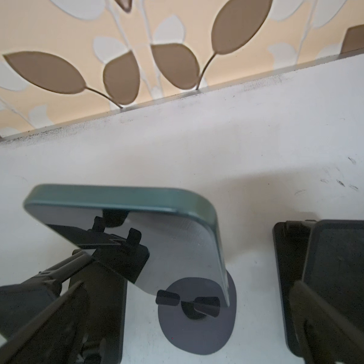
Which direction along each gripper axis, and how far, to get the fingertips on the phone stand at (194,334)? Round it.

Right by 0 in, down by 5 in, forward by 2 in.

